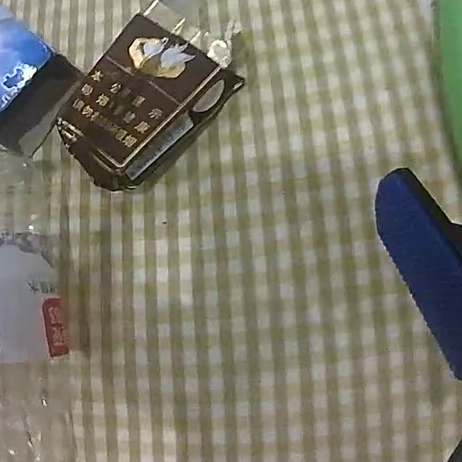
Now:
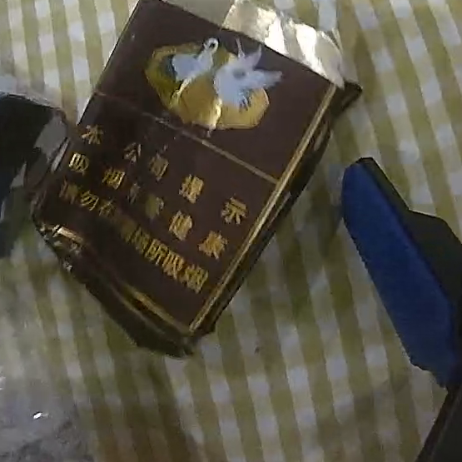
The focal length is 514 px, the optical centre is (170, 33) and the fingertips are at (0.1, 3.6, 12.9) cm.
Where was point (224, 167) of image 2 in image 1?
[156, 94]
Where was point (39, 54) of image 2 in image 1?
[75, 46]
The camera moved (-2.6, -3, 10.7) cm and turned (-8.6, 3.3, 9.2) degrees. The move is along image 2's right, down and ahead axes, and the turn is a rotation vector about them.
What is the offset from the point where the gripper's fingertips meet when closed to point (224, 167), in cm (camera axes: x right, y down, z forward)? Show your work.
Match in image 1: (156, 94)
Lens distortion: small
Without the rotation = (156, 94) rotated by (8.6, -3.3, -9.2) degrees = (130, 21)
Disparity in y = 21 − 167 = -146 px
Pixels from centre = 21 − 33 = -12 px
Depth = (focal length × move down − pixels from centre × move ahead) ÷ disparity = (514 × (-3) − (-12) × 10.7) ÷ (-146) = (-1542 − (-128.4)) ÷ (-146) = -1413.6 ÷ (-146) = 9.7 cm
Right of the camera = (x − centre x) × depth ÷ focal length = (224 − 170) × 9.7 ÷ 514 = 1.0 cm
Down from the camera = (y − centre y) × depth ÷ focal length = (167 − 33) × 9.7 ÷ 514 = 2.5 cm
Offset = (right, down, depth) − fingertips = (1.0, 2.5, 9.7) − (0.1, 3.6, 12.9) = (0.9, -1.1, -3.2) cm
Would the fingertips close on that exact spot? no
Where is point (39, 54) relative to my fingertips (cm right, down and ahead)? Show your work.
Match in image 1: (75, 46)
Lens distortion: small
Without the rotation = (75, 46) rotated by (8.6, -3.3, -9.2) degrees = (41, -14)
Disparity in y = -14 − 54 = -68 px
Pixels from centre = -14 − 33 = -47 px
Depth = (focal length × move down − pixels from centre × move ahead) ÷ disparity = (514 × (-3) − (-47) × 10.7) ÷ (-68) = (-1542 − (-502.9)) ÷ (-68) = -1039.1 ÷ (-68) = 15.3 cm
Right of the camera = (x − centre x) × depth ÷ focal length = (39 − 170) × 15.3 ÷ 514 = -3.9 cm
Down from the camera = (y − centre y) × depth ÷ focal length = (54 − 33) × 15.3 ÷ 514 = 0.6 cm
Offset = (right, down, depth) − fingertips = (-3.9, 0.6, 15.3) − (0.1, 3.6, 12.9) = (-4.0, -3.0, 2.4) cm
Would the fingertips close on that exact spot? no
